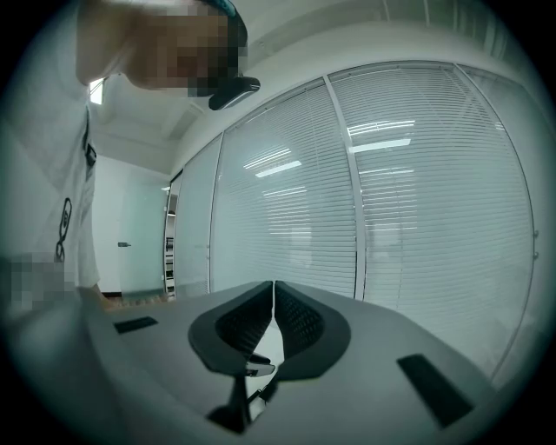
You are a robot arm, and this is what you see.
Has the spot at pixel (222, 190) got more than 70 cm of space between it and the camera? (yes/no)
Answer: yes
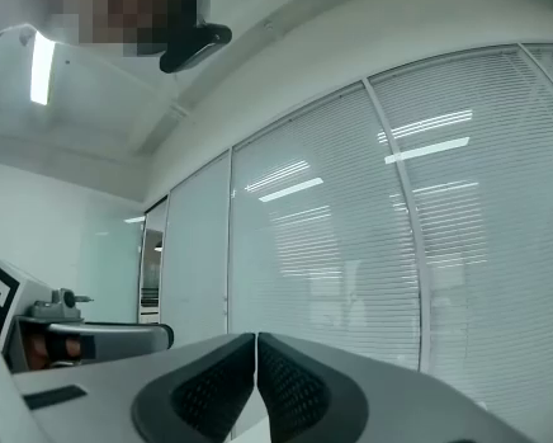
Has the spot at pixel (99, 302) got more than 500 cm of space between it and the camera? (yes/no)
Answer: no
